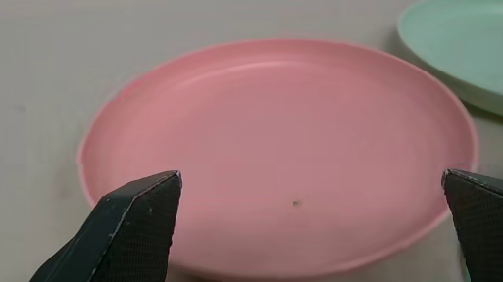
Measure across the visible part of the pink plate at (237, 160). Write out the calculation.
Real size ≈ 18.0 cm
Opposite edges: (77, 160), (477, 160)
Apparent size = 477 − 77 = 400 px
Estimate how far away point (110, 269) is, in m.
0.07
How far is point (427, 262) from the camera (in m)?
0.15
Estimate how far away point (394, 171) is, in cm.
18.9
